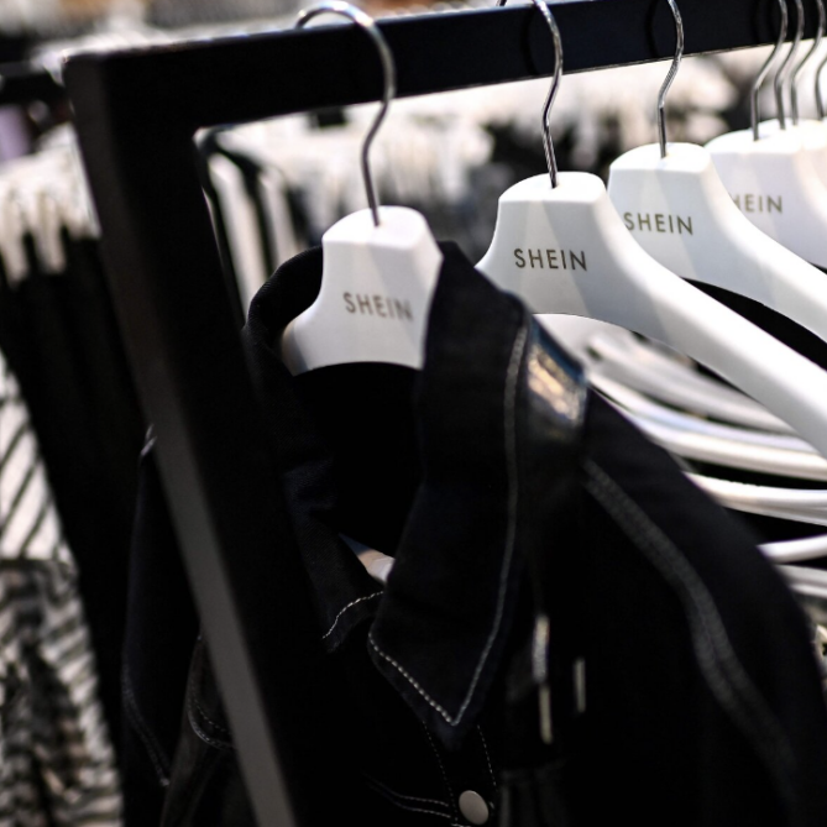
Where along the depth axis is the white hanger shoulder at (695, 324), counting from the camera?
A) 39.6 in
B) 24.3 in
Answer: B
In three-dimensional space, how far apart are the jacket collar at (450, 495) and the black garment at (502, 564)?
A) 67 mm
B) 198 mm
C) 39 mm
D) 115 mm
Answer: C
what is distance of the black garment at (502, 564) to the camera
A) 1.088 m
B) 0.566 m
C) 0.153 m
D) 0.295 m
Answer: B
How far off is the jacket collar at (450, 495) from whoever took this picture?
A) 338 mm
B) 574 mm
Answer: B
